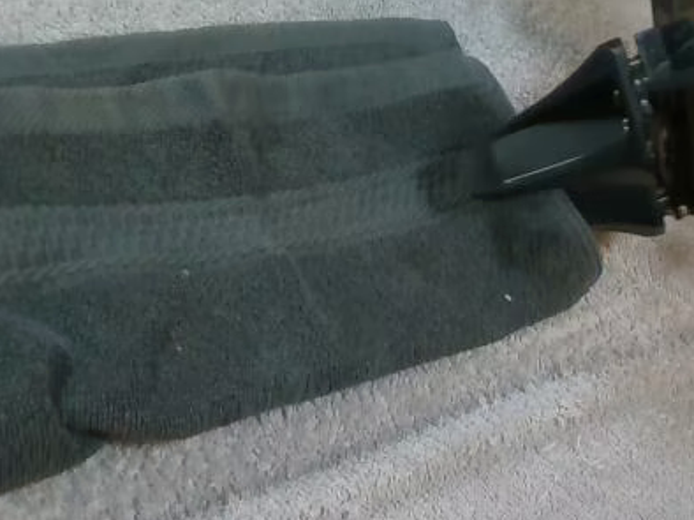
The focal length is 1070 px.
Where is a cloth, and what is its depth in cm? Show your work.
Position in the image: (162, 235)
Edge pixels: (139, 37), (253, 413)
Apparent size = sqrt((253 - 139)^2 + (413 - 37)^2) = 393 px
True size: about 11.9 cm
Depth = focal length * true size / apparent size = 1070 * 11.9 / 393 = 32.4 cm
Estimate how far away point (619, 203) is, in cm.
36.2
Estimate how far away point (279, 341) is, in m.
0.322
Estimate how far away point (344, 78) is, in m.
0.365
